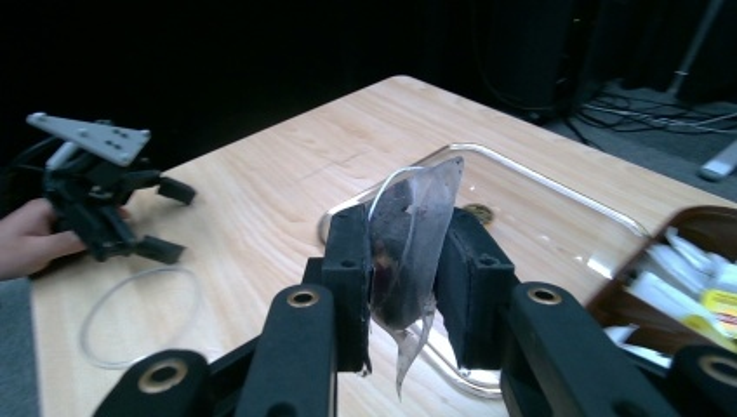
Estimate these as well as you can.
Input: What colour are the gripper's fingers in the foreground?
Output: Black
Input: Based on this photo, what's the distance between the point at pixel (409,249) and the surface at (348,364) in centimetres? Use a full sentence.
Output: A string stretched from the point at pixel (409,249) to the surface at (348,364) would measure 3.0 cm.
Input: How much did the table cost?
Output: The photo can't tell us that.
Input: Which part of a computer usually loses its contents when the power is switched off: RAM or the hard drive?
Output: RAM
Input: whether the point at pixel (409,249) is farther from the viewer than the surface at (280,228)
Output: no
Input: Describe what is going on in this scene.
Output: A black gripper is holding a crumpled, see-through item above a table with a clear tray on it. On the left, a hand is next to another black gripper-like device, and on the right there is a container full of packets. The background is mostly dark, with some cables on the floor.
